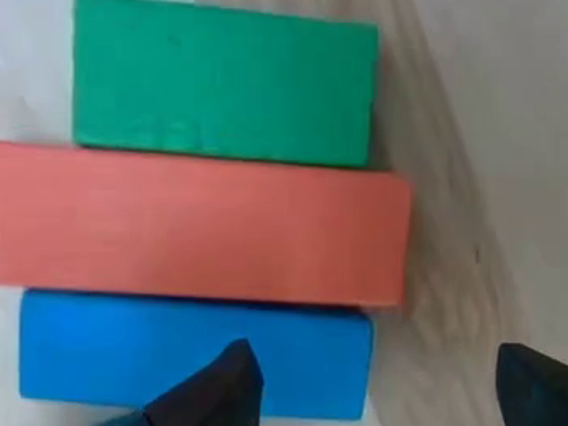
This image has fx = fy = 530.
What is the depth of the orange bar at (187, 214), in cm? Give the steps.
Actual size ≈ 2.9 cm
Opposite edges: (181, 295), (192, 157)
Apparent size = √((192 − 181)² + (295 − 157)²) = 138 px
Distance = focal length × actual size / apparent size = 530 × 2.9 / 138 = 11.1 cm
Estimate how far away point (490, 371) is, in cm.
14.0
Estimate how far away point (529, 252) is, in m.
0.14
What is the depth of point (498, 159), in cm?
13.0
